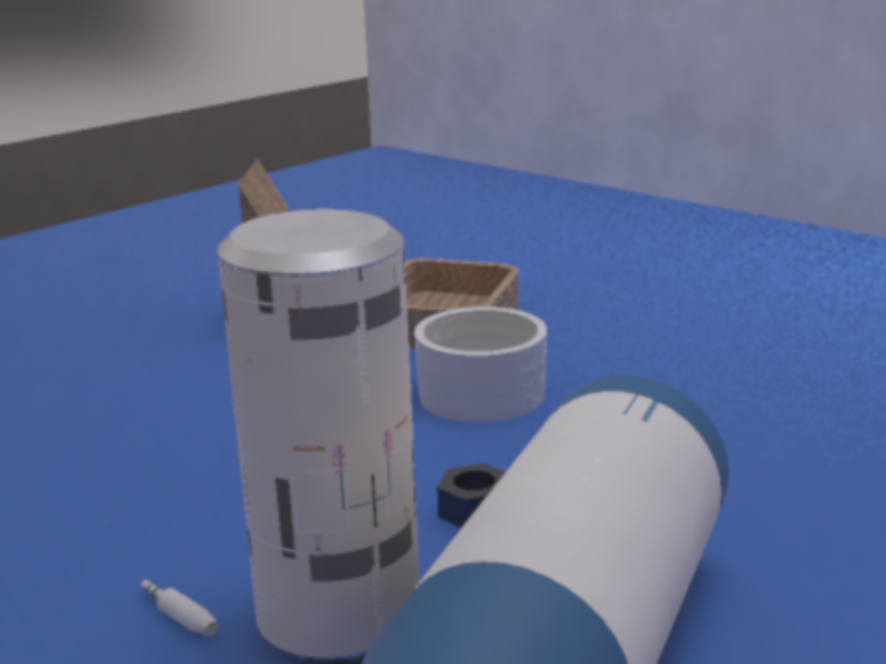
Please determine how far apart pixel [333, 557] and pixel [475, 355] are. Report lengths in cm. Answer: 17.9 centimeters
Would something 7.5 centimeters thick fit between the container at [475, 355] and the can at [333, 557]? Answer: Yes
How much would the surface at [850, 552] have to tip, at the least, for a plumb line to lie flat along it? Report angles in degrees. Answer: 90°
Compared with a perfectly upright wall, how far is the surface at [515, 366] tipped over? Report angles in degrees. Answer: 1°
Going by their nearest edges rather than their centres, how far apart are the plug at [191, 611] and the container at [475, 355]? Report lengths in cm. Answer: 16.5 centimeters
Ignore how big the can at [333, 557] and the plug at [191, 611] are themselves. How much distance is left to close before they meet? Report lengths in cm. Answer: 1.2 centimeters
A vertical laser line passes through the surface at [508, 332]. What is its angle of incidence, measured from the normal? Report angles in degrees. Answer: 89°
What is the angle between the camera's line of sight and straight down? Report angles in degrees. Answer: 69°
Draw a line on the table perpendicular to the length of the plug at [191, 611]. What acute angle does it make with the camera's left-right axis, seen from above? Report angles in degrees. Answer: 44°
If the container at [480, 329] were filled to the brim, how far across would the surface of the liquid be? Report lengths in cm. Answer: 5.3 centimeters
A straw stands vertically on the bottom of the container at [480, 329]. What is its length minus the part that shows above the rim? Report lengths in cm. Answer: 2.6 centimeters
